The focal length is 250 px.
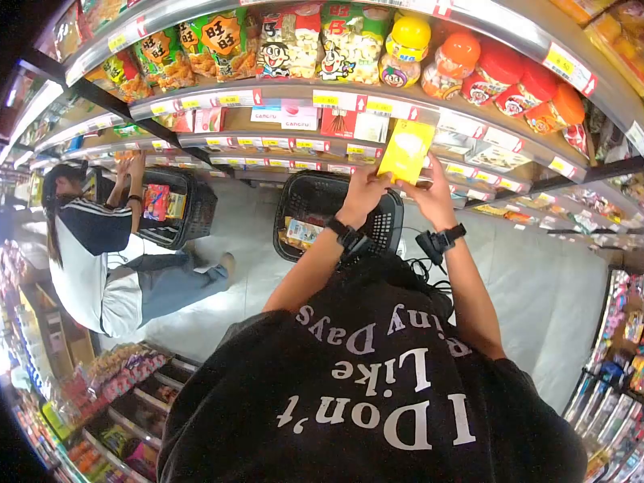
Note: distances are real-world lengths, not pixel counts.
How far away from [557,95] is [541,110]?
69 millimetres

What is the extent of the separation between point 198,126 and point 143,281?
2.213 feet

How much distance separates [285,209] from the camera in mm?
1073

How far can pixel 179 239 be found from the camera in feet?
3.74

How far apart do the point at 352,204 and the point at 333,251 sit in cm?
9.7

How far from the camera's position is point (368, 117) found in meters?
0.56

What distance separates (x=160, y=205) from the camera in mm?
984

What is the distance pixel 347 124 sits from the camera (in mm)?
568

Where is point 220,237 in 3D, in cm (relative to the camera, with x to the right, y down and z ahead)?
(-67.6, -2.8, 155.5)

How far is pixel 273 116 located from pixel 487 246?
1578mm

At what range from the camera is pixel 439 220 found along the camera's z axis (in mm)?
411

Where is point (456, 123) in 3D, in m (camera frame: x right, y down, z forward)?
(0.242, -0.223, 0.373)

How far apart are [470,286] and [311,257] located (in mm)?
276

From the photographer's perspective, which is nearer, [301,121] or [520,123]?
[520,123]

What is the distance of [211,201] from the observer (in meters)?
1.47

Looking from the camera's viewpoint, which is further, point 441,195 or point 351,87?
point 441,195

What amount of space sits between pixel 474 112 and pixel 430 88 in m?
0.11

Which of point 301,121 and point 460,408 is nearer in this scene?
point 460,408

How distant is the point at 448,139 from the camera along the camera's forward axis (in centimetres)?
57.6

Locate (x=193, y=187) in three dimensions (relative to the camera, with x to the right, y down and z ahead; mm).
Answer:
(-688, -286, 1166)

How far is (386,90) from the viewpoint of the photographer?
35.9cm

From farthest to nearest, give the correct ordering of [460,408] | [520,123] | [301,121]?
1. [301,121]
2. [520,123]
3. [460,408]

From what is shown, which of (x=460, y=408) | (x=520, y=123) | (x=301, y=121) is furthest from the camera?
(x=301, y=121)
